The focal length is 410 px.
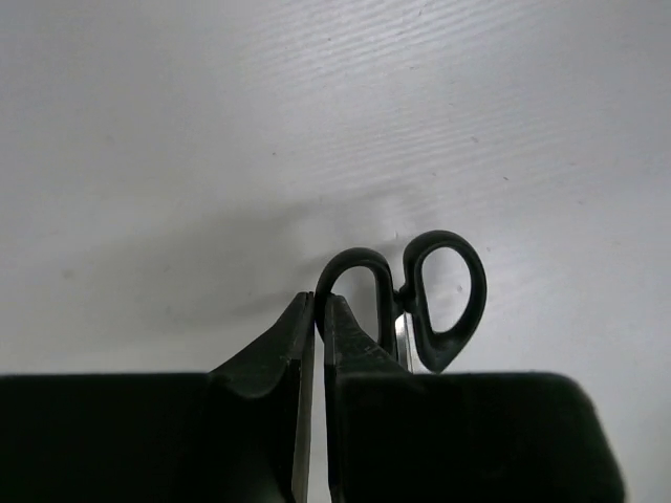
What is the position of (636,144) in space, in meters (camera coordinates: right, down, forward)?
(0.125, -0.047, 0.170)

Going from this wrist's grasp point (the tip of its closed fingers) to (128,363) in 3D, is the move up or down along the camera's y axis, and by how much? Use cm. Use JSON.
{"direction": "down", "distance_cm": 2.9}

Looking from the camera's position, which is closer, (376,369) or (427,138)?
(376,369)

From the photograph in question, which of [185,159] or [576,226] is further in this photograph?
[576,226]

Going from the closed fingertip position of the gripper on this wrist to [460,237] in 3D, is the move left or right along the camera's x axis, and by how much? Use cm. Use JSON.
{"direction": "right", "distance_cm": 5.5}

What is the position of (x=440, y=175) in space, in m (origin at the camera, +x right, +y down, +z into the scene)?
(0.041, -0.033, 0.165)

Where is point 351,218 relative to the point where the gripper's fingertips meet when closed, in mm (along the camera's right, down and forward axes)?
(11, -32, 18)

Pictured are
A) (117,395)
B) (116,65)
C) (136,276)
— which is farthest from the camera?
(136,276)

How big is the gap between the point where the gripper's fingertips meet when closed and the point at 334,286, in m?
0.025

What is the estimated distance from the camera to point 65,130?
0.148 metres

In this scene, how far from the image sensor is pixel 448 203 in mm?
169

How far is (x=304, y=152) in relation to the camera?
158 mm

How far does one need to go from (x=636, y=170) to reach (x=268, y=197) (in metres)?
0.155

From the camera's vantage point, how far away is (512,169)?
0.168 metres

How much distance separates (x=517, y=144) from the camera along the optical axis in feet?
0.541

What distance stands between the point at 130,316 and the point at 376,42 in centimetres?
14.6

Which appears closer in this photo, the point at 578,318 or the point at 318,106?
the point at 318,106

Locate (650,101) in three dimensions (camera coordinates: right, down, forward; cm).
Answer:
(12.7, -6.4, 16.5)

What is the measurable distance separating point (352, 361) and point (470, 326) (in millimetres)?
91

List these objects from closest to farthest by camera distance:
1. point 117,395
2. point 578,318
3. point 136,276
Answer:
point 117,395
point 136,276
point 578,318

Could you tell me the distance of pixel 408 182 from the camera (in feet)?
0.542

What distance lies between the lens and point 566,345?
0.633ft

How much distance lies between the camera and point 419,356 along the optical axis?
0.161m

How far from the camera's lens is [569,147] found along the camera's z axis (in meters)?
0.167

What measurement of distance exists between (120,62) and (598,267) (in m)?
0.212

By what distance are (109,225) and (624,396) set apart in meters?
0.252
